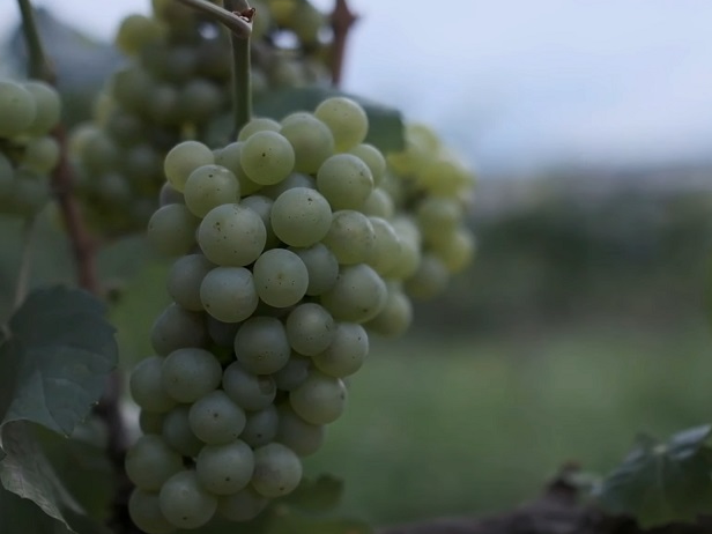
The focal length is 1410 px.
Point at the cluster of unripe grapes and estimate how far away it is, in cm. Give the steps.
Position in the image: (280, 299)
Edges: (148, 531), (368, 119)
Size in pixels = sqrt((368 - 148)**2 + (531 - 119)**2) = 467 px
Physical size ~ 9.9 cm
Distance = focal length * physical size / size in pixels = 1410 * 9.9 / 467 = 29.9 cm
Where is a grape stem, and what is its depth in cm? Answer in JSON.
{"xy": [340, 27], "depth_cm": 39.2}
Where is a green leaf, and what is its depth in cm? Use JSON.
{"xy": [669, 476], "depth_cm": 35.3}
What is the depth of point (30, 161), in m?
0.353
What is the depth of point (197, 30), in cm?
37.5
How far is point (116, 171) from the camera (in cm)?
38.4
